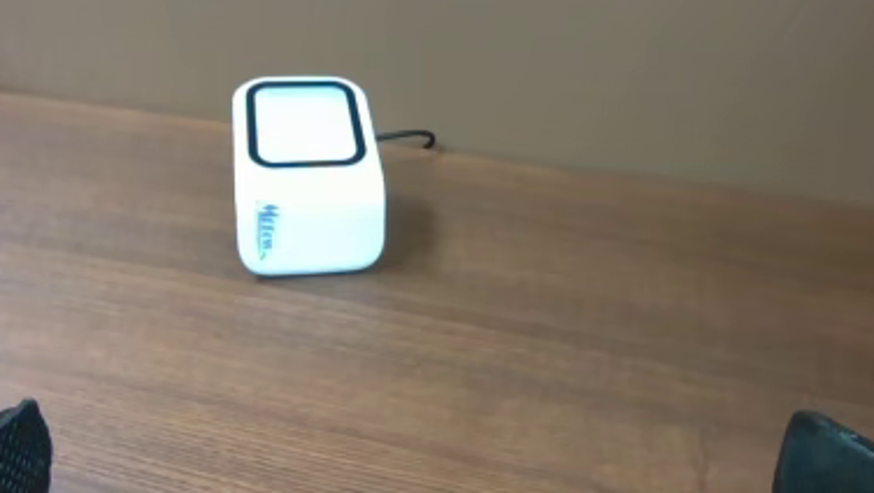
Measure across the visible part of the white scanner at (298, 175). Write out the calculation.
Real span: about 8.7 cm
Opposite edges: (237, 178), (383, 172)
Apparent span = sqrt((383 - 237)^2 + (178 - 172)^2) = 146 px
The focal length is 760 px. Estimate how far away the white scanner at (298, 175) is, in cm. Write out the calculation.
Distance from the camera = focal length * real span / apparent span = 760 * 8.7 / 146 = 45.3 cm
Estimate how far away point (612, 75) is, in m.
0.59
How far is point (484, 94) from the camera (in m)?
0.62
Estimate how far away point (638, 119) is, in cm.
60.2
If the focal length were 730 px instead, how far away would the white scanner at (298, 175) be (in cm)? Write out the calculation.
Distance from the camera = focal length * real span / apparent span = 730 * 8.7 / 146 = 43.5 cm
